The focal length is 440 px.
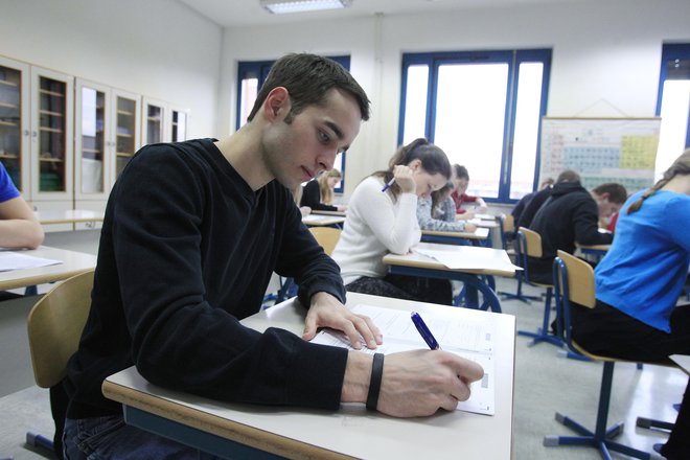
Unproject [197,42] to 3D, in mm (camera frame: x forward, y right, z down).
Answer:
(6516, -2208, -2801)

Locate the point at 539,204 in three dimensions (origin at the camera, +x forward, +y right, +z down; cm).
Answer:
(425, 190, -25)

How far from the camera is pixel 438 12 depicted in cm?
597

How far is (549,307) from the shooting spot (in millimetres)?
3176

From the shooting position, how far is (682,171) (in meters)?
1.77

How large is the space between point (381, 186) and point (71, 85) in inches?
161

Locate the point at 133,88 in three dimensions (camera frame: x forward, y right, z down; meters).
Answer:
(5.42, -2.63, -1.76)

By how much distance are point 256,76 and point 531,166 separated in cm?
450

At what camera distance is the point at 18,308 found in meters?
1.36

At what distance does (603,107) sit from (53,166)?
6.37 meters

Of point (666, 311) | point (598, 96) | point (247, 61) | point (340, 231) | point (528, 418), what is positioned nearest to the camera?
point (666, 311)

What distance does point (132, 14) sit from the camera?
5391 mm

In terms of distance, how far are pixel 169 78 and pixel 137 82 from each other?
0.57 metres

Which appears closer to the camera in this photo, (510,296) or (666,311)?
(666,311)

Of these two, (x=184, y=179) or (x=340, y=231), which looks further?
(x=340, y=231)

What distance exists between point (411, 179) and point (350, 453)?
160cm

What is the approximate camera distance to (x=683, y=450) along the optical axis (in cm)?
130

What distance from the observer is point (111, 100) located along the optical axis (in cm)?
493

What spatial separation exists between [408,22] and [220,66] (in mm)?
3068

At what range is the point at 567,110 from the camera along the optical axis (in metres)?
5.68

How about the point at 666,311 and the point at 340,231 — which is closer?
the point at 666,311

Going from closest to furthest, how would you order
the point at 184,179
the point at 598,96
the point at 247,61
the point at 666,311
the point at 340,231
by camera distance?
the point at 184,179 → the point at 666,311 → the point at 340,231 → the point at 598,96 → the point at 247,61

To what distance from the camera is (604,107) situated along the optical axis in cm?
550
